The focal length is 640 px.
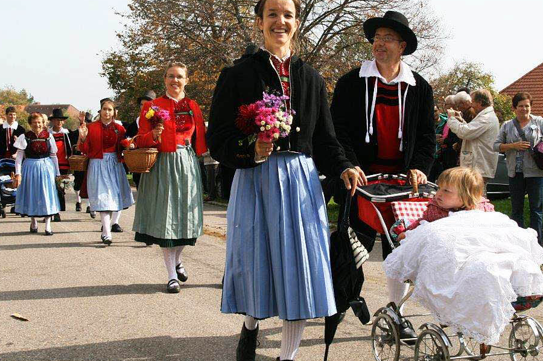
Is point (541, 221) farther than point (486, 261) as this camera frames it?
Yes

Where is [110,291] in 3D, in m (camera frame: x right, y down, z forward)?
(-1.67, 1.15, 6.69)

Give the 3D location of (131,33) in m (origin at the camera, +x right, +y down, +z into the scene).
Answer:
(-5.47, -5.73, 25.09)

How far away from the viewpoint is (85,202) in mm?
18482

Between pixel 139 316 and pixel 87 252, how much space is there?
3946 millimetres

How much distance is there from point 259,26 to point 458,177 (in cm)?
157

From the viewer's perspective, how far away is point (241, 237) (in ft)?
12.5

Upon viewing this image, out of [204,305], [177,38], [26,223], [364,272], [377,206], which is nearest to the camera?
[377,206]

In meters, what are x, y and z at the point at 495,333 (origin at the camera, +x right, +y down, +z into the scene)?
(1.18, 0.81, 3.36)

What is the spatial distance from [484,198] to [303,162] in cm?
120

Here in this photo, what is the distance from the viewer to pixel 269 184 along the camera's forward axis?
3.80 meters

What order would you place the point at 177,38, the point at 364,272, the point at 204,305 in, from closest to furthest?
the point at 204,305 < the point at 364,272 < the point at 177,38

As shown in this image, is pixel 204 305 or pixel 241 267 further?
pixel 204 305

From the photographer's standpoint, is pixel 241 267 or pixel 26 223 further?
pixel 26 223

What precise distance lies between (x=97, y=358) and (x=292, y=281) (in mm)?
1772

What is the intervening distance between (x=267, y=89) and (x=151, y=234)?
11.1 ft

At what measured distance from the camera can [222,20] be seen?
21.7m

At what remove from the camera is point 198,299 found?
6253 mm

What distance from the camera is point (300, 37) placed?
20.2 metres

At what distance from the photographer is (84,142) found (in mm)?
11120

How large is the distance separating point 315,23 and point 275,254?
750 inches

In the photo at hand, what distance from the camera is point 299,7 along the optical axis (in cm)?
405

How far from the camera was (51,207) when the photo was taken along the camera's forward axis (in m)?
11.4
